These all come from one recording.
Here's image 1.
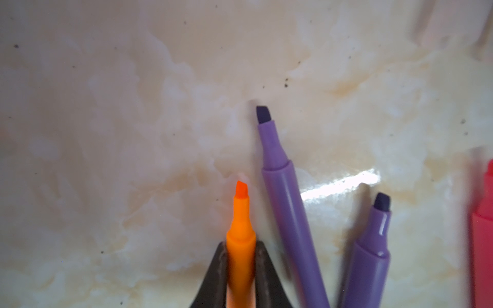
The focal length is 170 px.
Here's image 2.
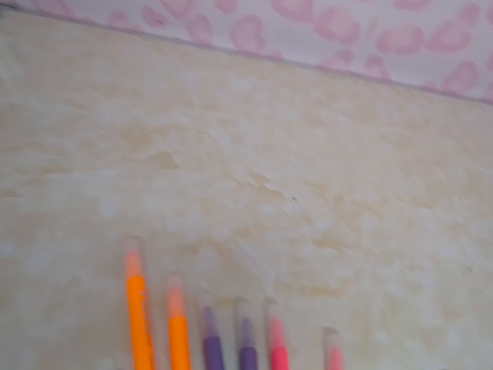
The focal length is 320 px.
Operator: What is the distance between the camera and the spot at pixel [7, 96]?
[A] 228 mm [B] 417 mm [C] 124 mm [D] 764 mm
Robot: B
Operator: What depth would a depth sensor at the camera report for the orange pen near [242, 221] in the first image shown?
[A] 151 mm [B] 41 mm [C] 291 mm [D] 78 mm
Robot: D
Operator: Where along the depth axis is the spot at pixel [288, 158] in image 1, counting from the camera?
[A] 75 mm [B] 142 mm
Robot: A
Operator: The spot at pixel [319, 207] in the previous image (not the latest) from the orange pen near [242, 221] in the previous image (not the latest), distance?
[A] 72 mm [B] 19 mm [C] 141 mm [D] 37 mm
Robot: D
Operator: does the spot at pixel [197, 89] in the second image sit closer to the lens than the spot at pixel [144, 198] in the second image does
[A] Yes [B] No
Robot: B
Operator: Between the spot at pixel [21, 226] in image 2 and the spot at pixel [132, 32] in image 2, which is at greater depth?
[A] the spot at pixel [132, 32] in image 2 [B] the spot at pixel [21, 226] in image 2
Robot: A
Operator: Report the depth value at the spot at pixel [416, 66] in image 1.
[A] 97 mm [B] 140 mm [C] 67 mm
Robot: C
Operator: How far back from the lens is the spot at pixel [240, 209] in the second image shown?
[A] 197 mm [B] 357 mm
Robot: B
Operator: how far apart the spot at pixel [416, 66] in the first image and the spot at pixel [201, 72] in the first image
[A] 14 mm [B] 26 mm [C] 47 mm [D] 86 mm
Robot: D
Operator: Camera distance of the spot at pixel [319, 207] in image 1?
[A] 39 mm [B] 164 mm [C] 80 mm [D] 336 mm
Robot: C
